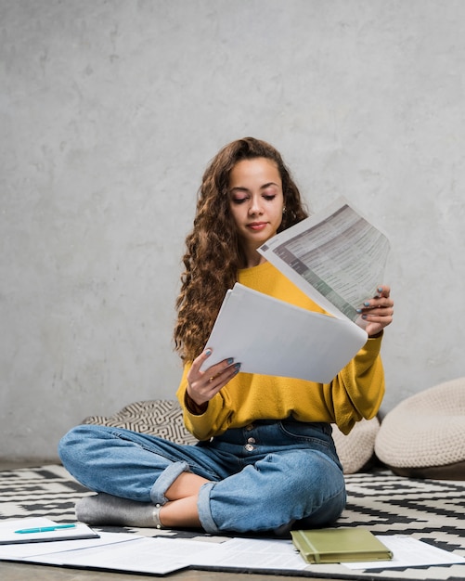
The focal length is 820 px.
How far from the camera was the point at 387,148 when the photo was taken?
2893mm

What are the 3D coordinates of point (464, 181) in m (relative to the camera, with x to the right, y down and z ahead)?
(0.80, -0.37, 2.81)

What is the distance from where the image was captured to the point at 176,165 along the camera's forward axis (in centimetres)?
313

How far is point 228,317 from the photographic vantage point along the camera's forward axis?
3.87 ft

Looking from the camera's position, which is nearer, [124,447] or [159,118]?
[124,447]

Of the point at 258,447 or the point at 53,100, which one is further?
the point at 53,100

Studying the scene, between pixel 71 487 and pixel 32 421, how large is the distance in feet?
3.47

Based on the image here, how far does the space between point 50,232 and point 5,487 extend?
1263 mm

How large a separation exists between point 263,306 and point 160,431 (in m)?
1.60

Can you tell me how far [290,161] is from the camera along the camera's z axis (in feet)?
9.82

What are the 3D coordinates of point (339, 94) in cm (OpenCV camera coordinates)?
(38, -71, 295)

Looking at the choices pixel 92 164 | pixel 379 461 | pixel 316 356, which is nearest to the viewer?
pixel 316 356

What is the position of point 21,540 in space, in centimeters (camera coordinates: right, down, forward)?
(-33, 39, 126)

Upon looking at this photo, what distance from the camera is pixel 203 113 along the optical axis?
122 inches

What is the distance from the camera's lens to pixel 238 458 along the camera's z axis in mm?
1522

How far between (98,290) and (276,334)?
205 cm

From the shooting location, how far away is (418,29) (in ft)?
9.37

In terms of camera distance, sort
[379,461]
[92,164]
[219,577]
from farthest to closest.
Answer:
1. [92,164]
2. [379,461]
3. [219,577]

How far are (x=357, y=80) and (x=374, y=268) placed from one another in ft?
5.84

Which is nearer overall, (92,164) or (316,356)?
(316,356)

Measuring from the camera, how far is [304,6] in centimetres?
299

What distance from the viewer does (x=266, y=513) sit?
4.35ft

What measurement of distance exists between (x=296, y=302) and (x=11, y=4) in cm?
238
